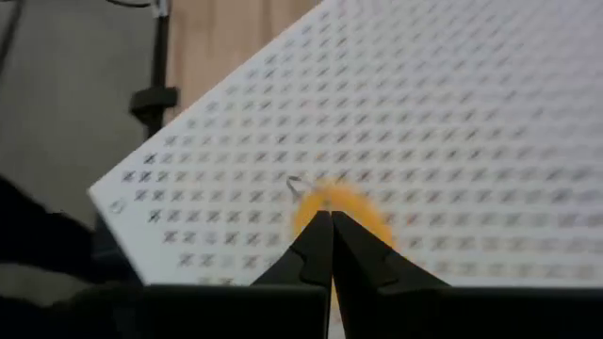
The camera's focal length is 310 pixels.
Of the spot at pixel (82, 144) and the spot at pixel (538, 109), the camera is farther from the spot at pixel (82, 144).
From the spot at pixel (131, 72) to the spot at pixel (534, 243) it is 63.3 inches.
As the crow flies, the spot at pixel (277, 212) to the spot at pixel (164, 189) is 2.6 inches.
In camera coordinates, the spot at pixel (131, 72) has a depth of 54.7 inches.
The extra depth of the spot at pixel (164, 189) over the spot at pixel (534, 243) is 1.4 inches.
